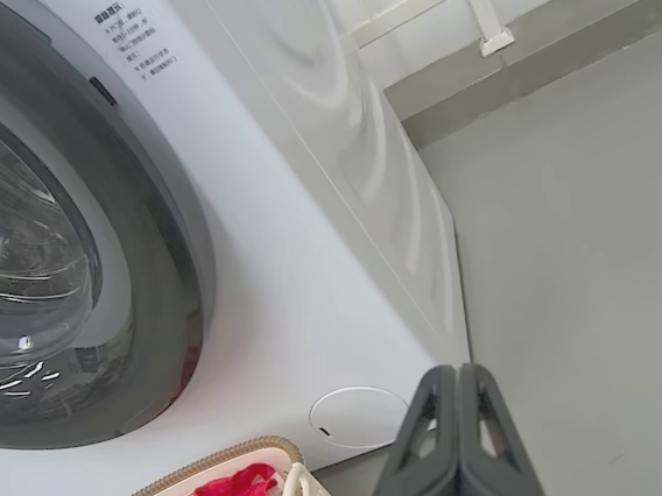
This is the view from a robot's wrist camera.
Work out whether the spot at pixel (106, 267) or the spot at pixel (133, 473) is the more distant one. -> The spot at pixel (133, 473)
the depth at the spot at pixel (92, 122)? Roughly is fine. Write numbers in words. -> Three hundred ninety-five millimetres
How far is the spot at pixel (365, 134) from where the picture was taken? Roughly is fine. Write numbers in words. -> Six hundred sixty-three millimetres
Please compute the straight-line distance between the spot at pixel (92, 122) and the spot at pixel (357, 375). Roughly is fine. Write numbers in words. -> Three hundred two millimetres
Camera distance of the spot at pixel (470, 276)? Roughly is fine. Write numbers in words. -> Eight hundred two millimetres
